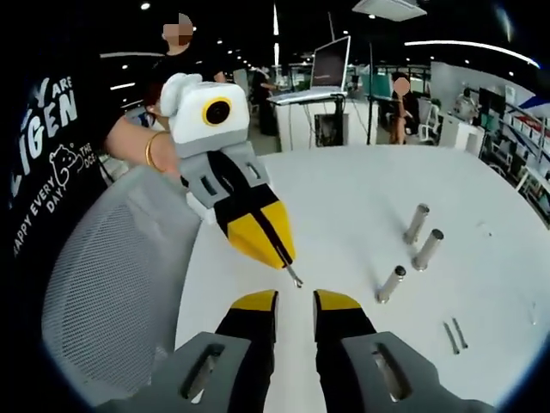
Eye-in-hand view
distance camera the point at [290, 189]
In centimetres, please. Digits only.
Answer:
37.8
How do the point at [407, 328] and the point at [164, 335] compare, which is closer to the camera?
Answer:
point at [407, 328]
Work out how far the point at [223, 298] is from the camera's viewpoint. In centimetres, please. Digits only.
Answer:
20.1
